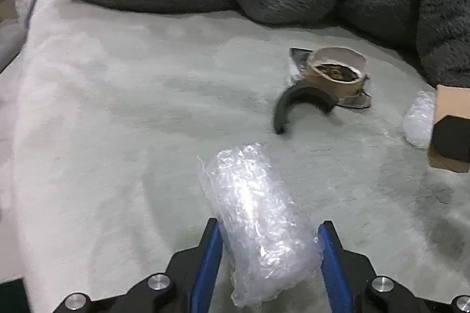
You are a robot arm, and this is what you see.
The true width of the bubble wrap roll at <260, 219> is 3.0 cm.
The segment joining the bubble wrap roll at <260, 219> and the bed at <120, 124> has a length of 13.8 cm.
Relative to the camera, the bubble wrap roll at <260, 219> sits at a depth of 10.4 cm.
